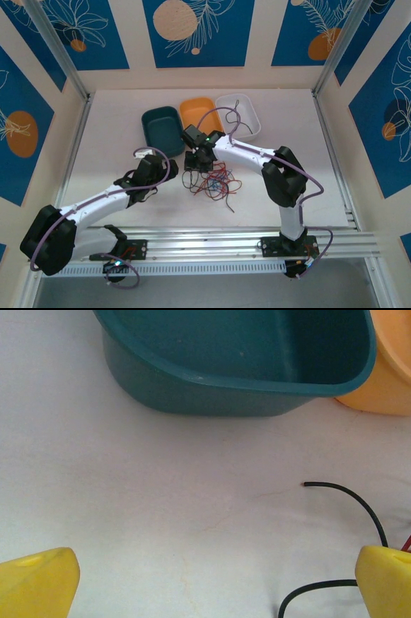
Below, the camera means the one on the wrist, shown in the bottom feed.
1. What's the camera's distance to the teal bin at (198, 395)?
approximately 5.3 in
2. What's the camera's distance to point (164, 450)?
approximately 6.7 in
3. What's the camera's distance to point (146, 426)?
approximately 6.7 in
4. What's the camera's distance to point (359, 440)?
approximately 9.2 in
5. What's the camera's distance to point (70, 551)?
approximately 3.7 in
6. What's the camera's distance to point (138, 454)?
approximately 6.5 in
